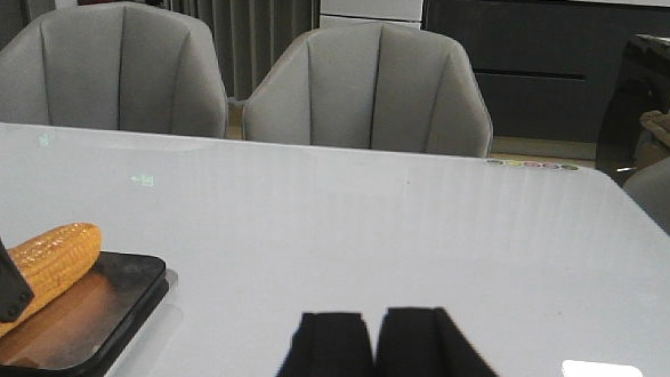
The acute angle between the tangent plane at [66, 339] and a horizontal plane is 2°.
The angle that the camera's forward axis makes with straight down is 69°.
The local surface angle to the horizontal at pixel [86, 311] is 1°.
